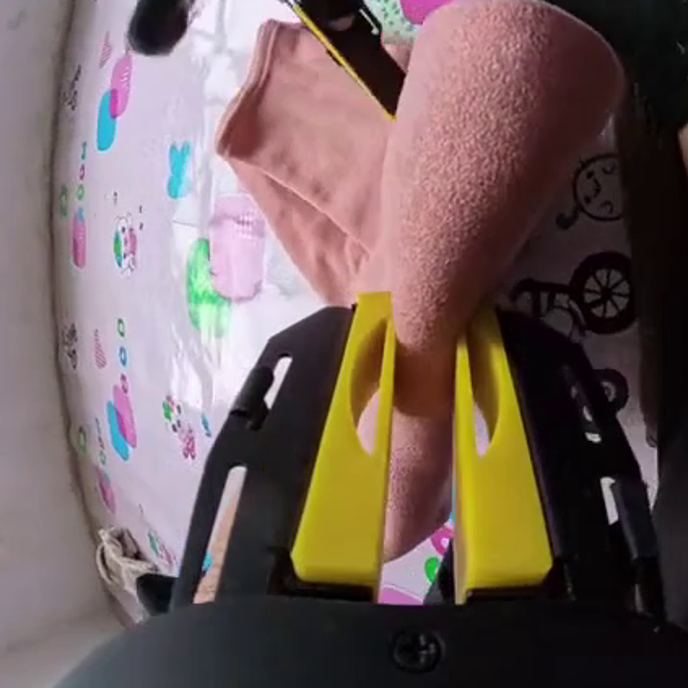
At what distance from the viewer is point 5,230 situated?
1.408 metres

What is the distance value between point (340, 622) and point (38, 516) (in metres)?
2.216

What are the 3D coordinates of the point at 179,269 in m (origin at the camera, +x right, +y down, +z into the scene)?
(-0.312, -0.136, 0.831)

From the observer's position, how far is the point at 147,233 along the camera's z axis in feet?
3.008

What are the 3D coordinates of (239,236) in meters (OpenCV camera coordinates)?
(-0.162, -0.162, 0.683)

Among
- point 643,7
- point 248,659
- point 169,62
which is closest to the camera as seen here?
point 248,659

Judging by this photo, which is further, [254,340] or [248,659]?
[254,340]

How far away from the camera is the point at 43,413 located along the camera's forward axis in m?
1.661

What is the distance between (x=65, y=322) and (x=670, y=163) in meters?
1.784

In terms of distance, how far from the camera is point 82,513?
1.845 meters

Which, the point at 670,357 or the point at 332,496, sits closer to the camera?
the point at 332,496

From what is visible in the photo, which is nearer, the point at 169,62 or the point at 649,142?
the point at 649,142

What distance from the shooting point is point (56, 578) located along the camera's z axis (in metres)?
1.758

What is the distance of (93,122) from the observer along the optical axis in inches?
44.37

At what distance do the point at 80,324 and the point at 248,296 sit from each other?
1005mm

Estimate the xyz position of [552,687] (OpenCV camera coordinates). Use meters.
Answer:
(0.024, 0.044, 0.044)

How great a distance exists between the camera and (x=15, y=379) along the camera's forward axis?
1.548 meters

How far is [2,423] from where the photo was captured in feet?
5.002

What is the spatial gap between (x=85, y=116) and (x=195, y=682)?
154.7 cm

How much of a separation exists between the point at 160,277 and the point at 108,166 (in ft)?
1.392

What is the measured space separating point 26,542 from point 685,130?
237.5 cm

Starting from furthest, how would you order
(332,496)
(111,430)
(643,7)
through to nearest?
(111,430) → (643,7) → (332,496)

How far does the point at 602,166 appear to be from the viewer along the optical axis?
32.5 centimetres
